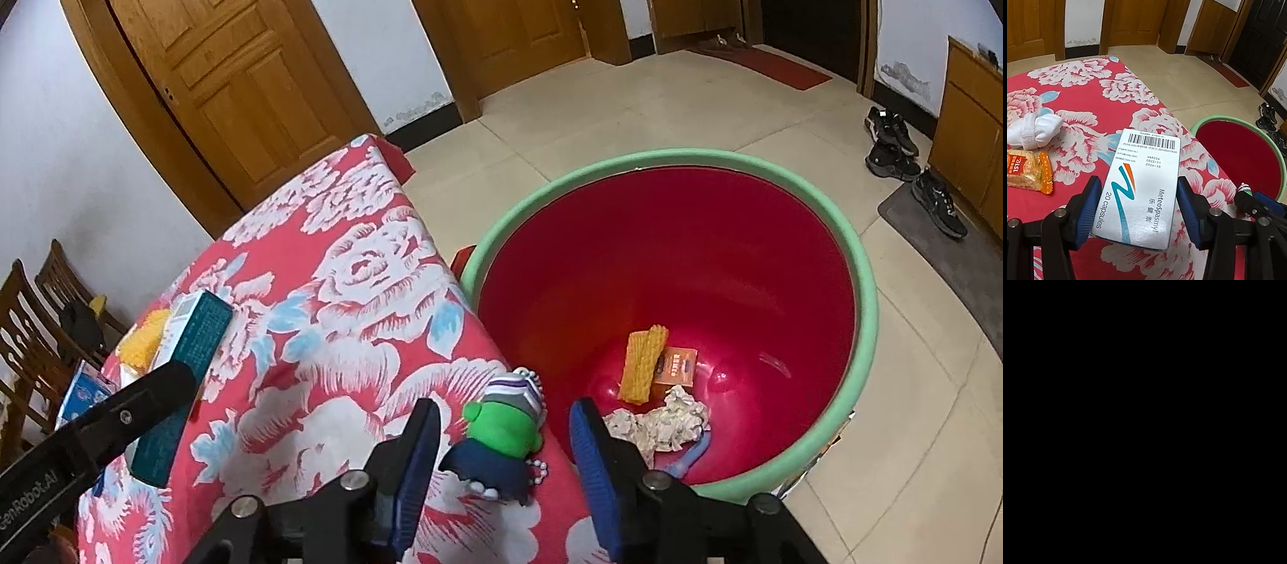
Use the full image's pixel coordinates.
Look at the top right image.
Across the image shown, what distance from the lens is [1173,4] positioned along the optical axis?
156.1 centimetres

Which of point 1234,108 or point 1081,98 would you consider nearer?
point 1081,98

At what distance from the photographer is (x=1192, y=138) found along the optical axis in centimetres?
25.0

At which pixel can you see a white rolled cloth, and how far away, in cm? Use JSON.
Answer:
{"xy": [1032, 130], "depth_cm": 15.7}

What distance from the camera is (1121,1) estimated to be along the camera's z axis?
1351 mm

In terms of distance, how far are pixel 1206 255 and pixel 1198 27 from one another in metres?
2.342

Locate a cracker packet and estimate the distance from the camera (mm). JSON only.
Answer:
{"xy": [1017, 170], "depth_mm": 139}

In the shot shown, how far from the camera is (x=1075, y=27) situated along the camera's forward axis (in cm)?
119.6

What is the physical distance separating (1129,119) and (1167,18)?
214.0 centimetres

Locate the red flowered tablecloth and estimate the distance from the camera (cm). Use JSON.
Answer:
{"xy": [1076, 91], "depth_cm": 27.0}

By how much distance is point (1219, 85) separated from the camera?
1.691 m

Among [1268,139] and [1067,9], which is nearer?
[1268,139]

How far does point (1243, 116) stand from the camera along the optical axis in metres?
1.409

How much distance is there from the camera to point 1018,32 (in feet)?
3.457

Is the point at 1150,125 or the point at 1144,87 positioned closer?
the point at 1150,125

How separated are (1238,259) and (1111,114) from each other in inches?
10.55

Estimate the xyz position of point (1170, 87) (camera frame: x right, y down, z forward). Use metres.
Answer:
(0.202, -0.451, 1.408)

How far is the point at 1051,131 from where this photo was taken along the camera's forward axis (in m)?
0.160

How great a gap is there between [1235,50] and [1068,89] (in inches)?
109.83

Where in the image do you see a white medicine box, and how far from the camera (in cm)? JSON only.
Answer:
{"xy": [1142, 188], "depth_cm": 10.9}

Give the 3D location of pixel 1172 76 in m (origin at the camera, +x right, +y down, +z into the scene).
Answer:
(0.252, -0.610, 1.552)
